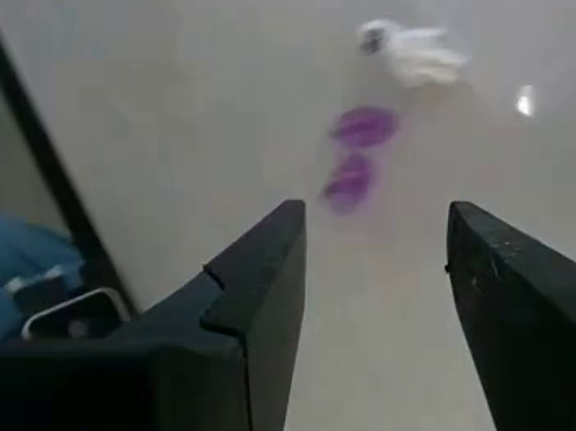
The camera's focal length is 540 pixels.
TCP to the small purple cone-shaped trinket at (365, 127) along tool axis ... 83 mm.
